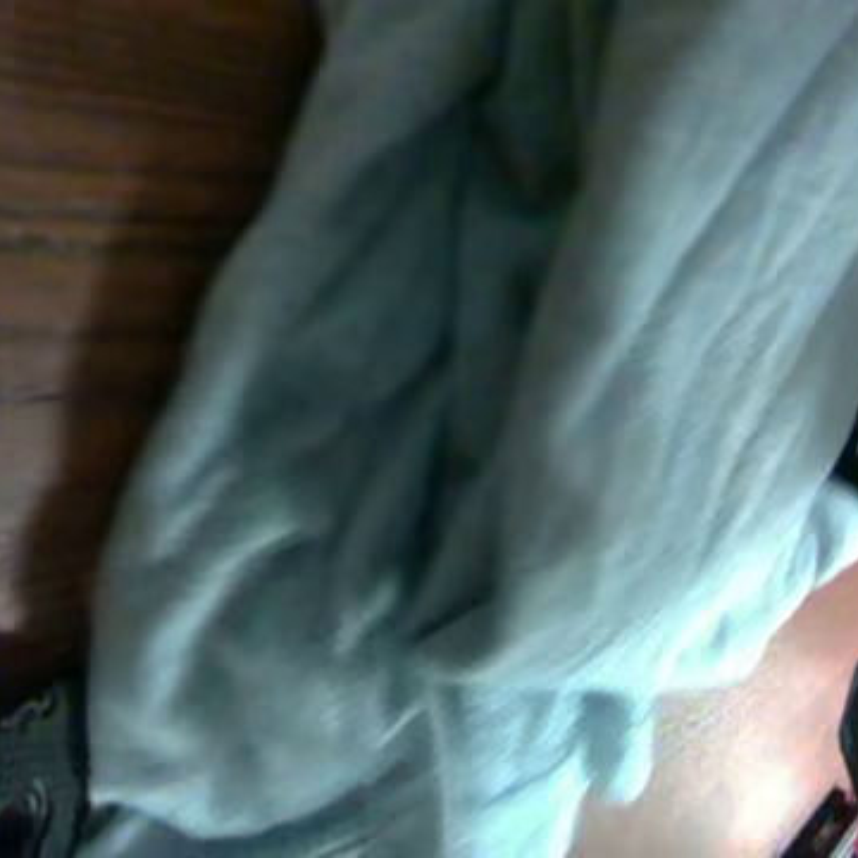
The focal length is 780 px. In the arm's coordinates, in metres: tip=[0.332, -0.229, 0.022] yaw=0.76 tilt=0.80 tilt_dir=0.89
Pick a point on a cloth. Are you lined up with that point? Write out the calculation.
Cloth: pixel (485, 520)
Where the gripper would land if lowered straight down: (352, 624)
Error right in the picture: about 0.017 m
Error up in the picture: about 0.015 m
Picture right, in the arm's axes = (cos(yaw), sin(yaw)) = (cos(0.76), sin(0.76)) = (0.725, 0.689)
Picture up, in the arm's axes = (-sin(yaw), cos(yaw)) = (-0.689, 0.725)
Move = error right * picture right + error up * picture up = 0.017 * (0.725, 0.689) + 0.015 * (-0.689, 0.725) = (0.002, 0.023) m
New position = tip + move = (0.332, -0.229) + (0.002, 0.023) = (0.334, -0.206) m
Distance to move = sqrt(0.002^2 + 0.023^2) = 0.023 m
Lined up (within 0.02 m)? 0.023 >= 0.02, so no
